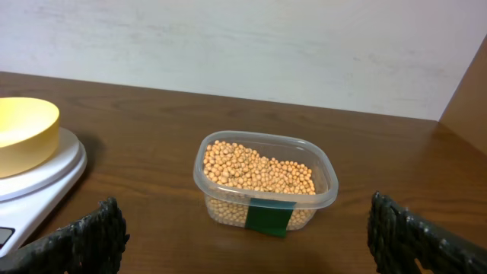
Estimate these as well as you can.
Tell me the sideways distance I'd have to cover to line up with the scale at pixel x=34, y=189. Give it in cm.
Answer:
It comes to 22.7cm to the left.
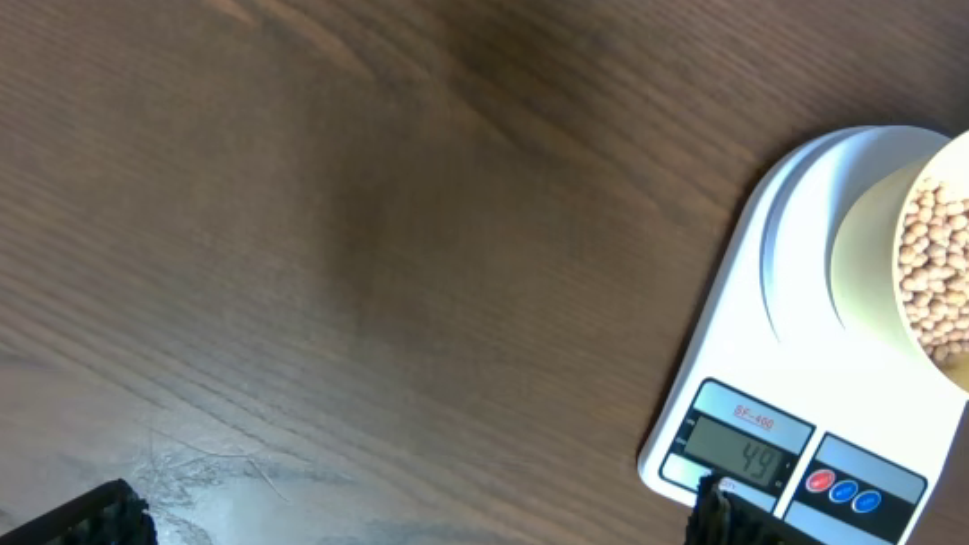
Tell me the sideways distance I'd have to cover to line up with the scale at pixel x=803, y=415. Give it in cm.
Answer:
It comes to 18.9cm to the right.
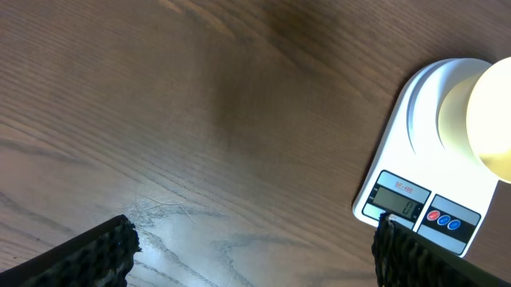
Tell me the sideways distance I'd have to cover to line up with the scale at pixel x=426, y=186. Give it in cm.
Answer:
It comes to 19.1cm to the right.
